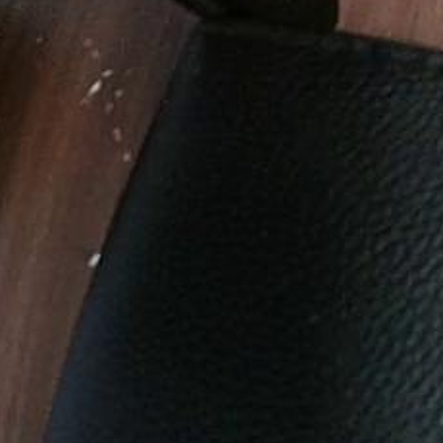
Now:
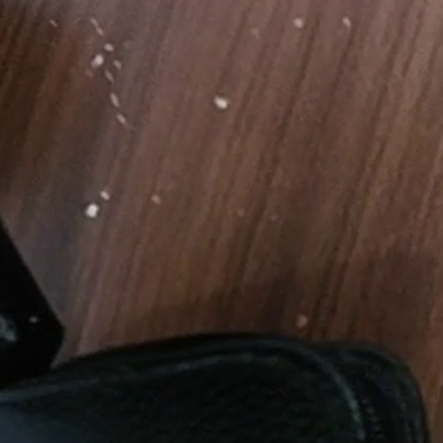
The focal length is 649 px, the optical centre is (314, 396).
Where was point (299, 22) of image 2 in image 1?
hidden
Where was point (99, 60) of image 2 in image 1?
[96, 87]
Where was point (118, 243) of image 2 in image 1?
hidden
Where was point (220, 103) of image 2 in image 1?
hidden
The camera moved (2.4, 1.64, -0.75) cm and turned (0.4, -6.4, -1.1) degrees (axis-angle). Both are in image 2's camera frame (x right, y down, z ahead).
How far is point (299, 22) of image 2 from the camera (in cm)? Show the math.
Match in image 1: hidden, so can't triangulate
Depth by eye ≈ 14.3 cm
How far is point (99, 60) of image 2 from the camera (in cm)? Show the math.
Match in image 1: (96, 87)
Lens distortion: too large to triangulate
Depth by eye ≈ 16.5 cm
